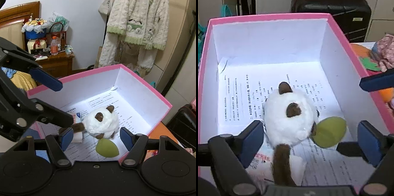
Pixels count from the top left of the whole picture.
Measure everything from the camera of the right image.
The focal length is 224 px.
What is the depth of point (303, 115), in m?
0.275
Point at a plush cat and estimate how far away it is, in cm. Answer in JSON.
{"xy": [289, 117], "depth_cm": 26.9}
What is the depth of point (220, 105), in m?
0.340
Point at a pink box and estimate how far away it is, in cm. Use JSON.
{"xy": [353, 58], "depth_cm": 30.7}
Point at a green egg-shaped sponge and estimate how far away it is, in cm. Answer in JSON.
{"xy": [331, 129], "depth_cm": 30.5}
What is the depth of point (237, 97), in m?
0.358
